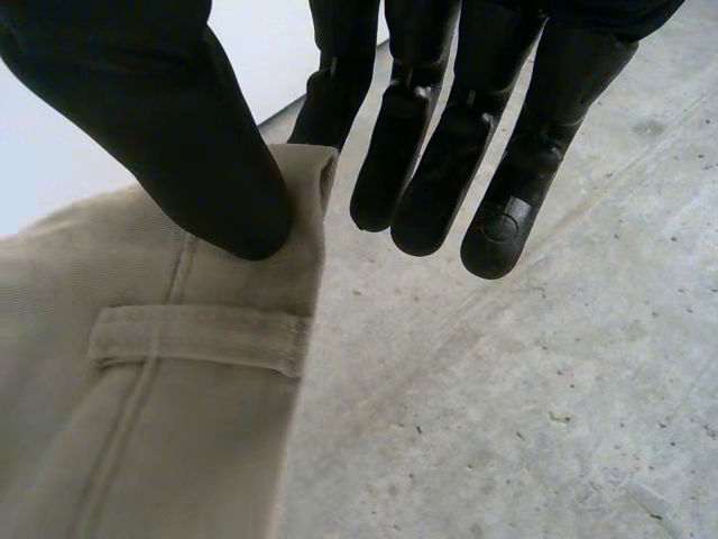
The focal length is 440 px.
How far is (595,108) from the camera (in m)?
0.782

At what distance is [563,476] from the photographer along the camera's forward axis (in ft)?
1.699

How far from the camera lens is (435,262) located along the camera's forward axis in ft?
2.255

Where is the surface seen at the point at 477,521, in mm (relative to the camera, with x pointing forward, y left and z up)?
(511, -142, -298)

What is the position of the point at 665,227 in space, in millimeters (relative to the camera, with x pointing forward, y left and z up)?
(648, -460, 57)

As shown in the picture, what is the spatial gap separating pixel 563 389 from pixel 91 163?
835 mm

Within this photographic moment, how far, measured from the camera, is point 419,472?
1.798ft

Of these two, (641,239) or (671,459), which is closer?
(671,459)

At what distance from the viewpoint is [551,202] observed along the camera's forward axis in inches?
27.69

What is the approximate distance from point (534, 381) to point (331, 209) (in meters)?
0.422

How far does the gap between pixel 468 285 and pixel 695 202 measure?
0.365 meters

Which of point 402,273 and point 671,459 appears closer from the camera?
point 671,459

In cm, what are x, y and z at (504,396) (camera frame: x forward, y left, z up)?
(57.3, -19.4, -17.0)

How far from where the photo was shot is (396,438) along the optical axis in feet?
1.877

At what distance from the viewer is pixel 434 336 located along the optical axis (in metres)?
0.631

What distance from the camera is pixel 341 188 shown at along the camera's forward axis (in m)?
0.796

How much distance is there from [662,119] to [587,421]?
0.540 m

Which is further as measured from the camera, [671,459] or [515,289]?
[515,289]

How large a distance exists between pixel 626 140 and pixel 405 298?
18.31 inches

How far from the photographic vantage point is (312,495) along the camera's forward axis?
0.557 m

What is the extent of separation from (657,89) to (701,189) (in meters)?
0.226
